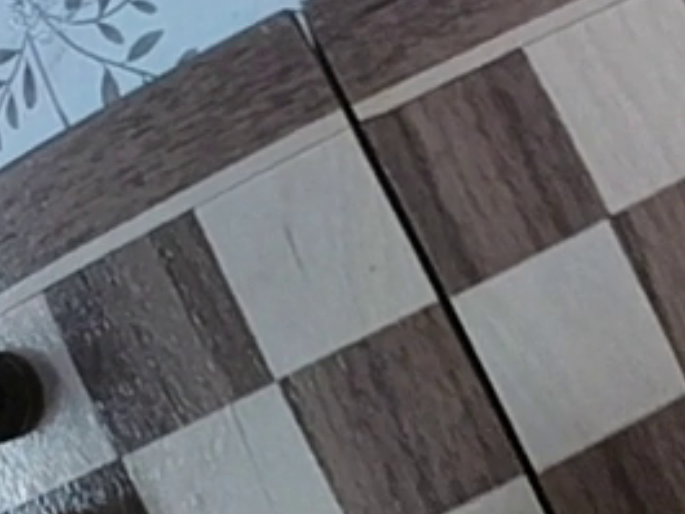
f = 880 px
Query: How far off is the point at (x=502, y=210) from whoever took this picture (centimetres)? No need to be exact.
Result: 14
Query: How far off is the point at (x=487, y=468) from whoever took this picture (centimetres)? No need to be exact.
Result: 13
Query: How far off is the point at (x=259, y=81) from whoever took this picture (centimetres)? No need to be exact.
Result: 14
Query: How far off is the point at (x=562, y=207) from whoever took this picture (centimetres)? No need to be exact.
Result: 13
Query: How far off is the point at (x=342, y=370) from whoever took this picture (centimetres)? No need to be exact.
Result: 14
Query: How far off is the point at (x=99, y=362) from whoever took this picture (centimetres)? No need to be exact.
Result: 14
